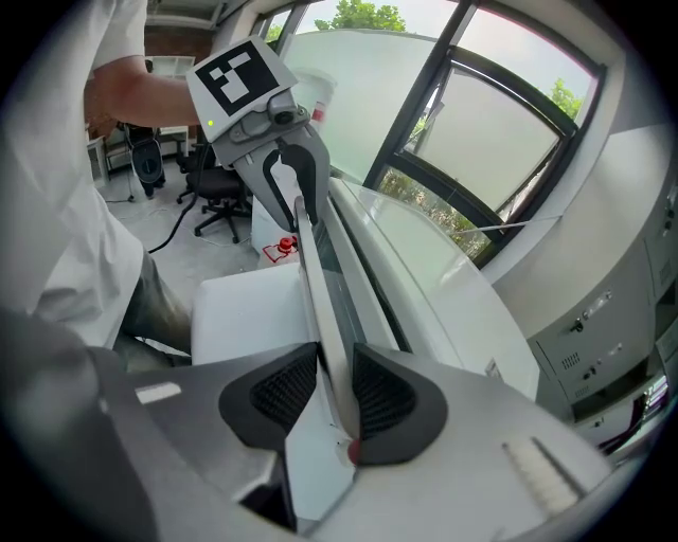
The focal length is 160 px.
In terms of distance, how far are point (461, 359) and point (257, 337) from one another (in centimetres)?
31.2

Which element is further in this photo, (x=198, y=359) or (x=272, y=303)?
(x=272, y=303)

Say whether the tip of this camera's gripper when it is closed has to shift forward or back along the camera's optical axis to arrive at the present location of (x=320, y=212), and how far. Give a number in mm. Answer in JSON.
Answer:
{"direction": "forward", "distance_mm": 79}

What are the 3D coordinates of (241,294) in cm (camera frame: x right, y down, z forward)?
(-20.9, 6.4, 32.4)

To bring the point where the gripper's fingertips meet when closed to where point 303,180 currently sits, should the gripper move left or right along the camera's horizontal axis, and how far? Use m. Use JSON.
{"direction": "left", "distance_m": 0.033}

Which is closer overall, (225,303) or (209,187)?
(225,303)

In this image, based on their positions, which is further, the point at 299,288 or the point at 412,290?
the point at 299,288

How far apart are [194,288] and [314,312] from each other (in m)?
1.230

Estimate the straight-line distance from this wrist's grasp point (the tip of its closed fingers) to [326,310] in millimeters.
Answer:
23

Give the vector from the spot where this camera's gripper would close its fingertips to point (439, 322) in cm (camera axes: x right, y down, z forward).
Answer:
(9.0, -0.8, 0.6)

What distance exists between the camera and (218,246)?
45.96 inches

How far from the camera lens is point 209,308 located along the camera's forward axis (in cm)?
27.8

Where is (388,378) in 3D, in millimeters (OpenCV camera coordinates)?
(26, 55, 67)

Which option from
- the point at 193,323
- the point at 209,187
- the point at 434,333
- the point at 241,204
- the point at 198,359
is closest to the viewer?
the point at 434,333

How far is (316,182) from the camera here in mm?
169

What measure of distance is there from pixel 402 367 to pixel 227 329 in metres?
0.319

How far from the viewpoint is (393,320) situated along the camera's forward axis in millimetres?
119

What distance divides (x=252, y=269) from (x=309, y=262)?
1.185 meters

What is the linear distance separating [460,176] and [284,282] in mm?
1257

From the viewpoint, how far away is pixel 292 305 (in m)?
0.352

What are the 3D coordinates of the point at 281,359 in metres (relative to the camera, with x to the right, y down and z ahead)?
(-0.029, 0.050, 0.077)

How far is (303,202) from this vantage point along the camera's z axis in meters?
0.200

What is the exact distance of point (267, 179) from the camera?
0.487ft

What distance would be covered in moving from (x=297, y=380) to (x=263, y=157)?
0.638 ft

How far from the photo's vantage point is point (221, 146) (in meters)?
0.116

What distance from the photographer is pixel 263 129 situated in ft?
0.380

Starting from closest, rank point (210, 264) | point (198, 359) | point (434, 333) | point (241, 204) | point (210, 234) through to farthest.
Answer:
1. point (434, 333)
2. point (198, 359)
3. point (210, 264)
4. point (210, 234)
5. point (241, 204)
